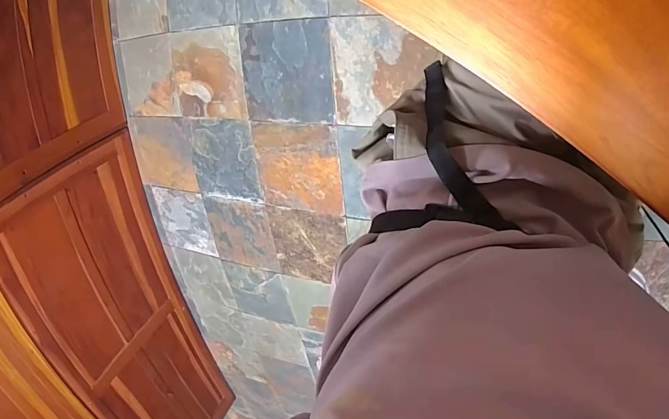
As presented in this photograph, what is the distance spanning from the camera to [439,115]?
0.39 m

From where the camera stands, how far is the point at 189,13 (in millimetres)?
1095

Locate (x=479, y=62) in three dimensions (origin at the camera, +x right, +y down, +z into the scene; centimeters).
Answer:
(8.5, -8.8, 21.8)

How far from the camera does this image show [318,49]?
1028 mm

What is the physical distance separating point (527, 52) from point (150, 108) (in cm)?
146.1

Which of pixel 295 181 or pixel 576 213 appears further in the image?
pixel 295 181

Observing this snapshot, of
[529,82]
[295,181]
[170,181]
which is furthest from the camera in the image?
[170,181]

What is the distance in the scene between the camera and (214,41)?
1.13 metres

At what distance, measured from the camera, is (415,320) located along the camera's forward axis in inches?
10.31

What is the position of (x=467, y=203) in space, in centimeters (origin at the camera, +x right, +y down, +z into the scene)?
(12.9, -0.4, 37.9)

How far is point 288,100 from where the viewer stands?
115.1 centimetres

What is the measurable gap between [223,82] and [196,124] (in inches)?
8.50

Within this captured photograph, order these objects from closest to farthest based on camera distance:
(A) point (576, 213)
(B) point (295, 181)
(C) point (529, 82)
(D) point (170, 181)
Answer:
(C) point (529, 82), (A) point (576, 213), (B) point (295, 181), (D) point (170, 181)

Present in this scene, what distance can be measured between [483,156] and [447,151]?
3.8cm

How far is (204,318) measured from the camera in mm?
1950

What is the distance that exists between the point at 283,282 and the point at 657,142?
4.730 feet

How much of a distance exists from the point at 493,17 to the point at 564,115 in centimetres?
7.6

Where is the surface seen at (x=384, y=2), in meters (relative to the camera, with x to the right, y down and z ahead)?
(0.027, -0.125, 0.221)

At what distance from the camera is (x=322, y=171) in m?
1.22

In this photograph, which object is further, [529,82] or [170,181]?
[170,181]

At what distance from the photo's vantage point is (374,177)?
1.414ft

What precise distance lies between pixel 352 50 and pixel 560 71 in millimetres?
856
